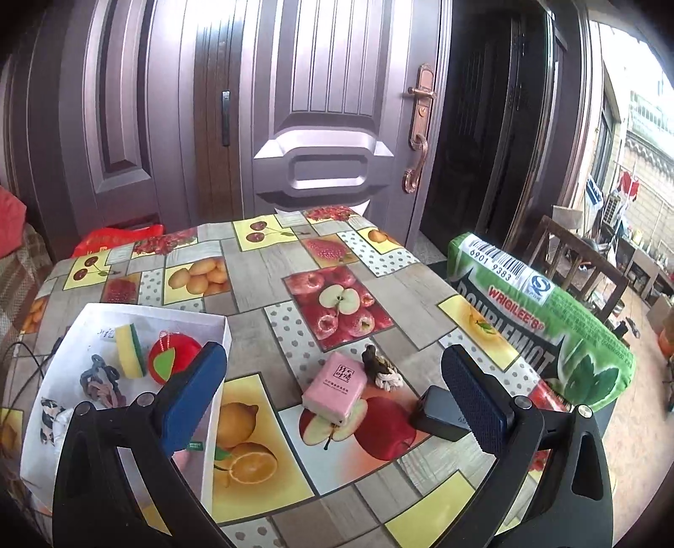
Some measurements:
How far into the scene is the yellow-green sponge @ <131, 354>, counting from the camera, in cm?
Around 21.8 centimeters.

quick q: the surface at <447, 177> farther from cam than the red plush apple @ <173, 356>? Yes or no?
yes

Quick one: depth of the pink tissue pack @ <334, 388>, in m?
0.249 meters from the camera.

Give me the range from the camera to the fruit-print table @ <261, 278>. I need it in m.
Looks like 0.426 meters.

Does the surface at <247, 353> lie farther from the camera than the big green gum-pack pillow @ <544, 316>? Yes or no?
no

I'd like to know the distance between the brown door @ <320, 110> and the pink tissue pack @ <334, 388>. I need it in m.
Just about 0.787 meters.

